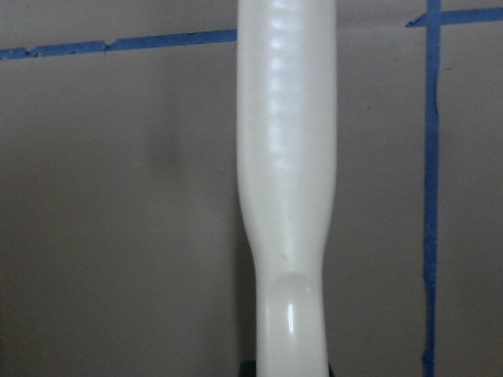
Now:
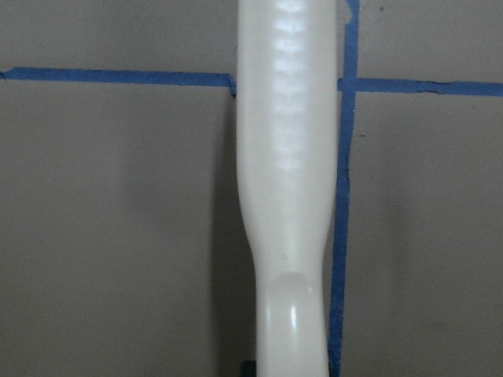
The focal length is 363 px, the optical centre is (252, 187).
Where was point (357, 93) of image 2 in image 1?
[442, 26]
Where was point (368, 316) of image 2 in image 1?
[463, 243]
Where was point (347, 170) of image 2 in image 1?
[436, 103]
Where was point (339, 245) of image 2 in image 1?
[430, 177]
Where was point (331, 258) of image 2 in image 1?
[423, 189]
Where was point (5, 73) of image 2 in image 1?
[110, 45]
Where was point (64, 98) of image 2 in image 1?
[164, 62]
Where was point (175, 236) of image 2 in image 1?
hidden
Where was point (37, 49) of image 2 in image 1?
[136, 20]
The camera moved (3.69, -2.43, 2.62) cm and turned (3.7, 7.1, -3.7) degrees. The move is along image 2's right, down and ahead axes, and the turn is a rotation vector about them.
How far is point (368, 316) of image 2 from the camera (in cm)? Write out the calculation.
Same point in image 1: (463, 243)
Lens distortion: small
Corrected for the turn = (463, 243) rotated by (-3.7, -7.1, 3.7) degrees = (404, 275)
Shift in y = 275 − 316 = -41 px
Pixels from centre = 275 − 187 = 88 px
Depth = (focal length × move down − pixels from centre × move ahead) / shift = (363 × (-2.43) − 88 × 2.62) / (-41) = (-882.09 − 230.56) / (-41) = -1112.65 / (-41) = 27.1 cm
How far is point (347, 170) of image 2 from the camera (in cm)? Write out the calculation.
Same point in image 1: (436, 103)
Lens distortion: small
Corrected for the turn = (436, 103) rotated by (-3.7, -7.1, 3.7) degrees = (385, 141)
Shift in x = 385 − 347 = 38 px
Pixels from centre = 385 − 252 = 133 px
Depth = (focal length × move right − pixels from centre × move ahead) / shift = (363 × 3.69 − 133 × 2.62) / 38 = (1339.47 − 348.46) / 38 = 991.01 / 38 = 26.1 cm
